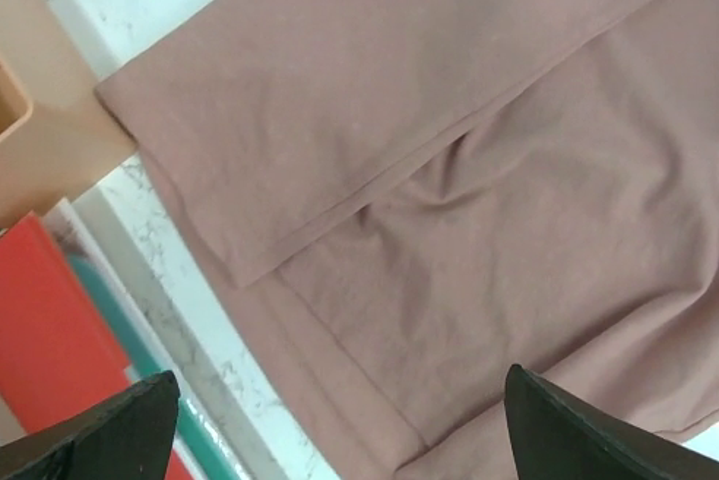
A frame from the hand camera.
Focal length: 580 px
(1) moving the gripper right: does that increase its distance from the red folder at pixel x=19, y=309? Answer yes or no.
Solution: Yes.
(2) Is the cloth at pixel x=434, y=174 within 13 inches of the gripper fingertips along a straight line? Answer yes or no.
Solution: Yes.
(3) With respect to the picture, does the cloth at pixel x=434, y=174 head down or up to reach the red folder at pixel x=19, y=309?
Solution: down
